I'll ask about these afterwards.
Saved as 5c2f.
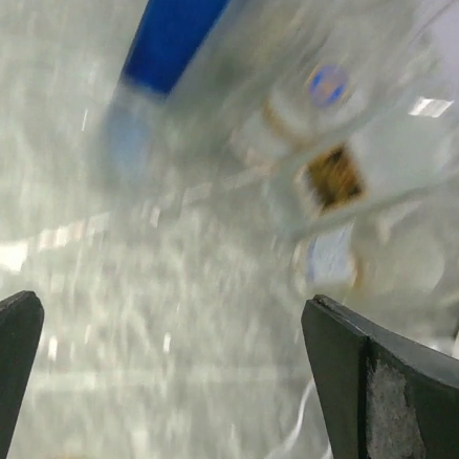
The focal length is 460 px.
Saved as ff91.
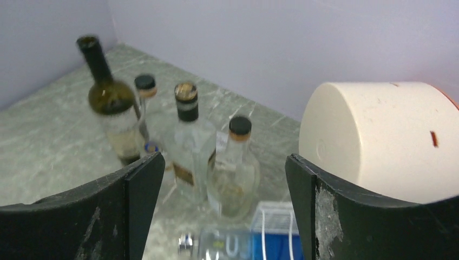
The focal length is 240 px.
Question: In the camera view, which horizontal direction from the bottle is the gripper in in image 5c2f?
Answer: left

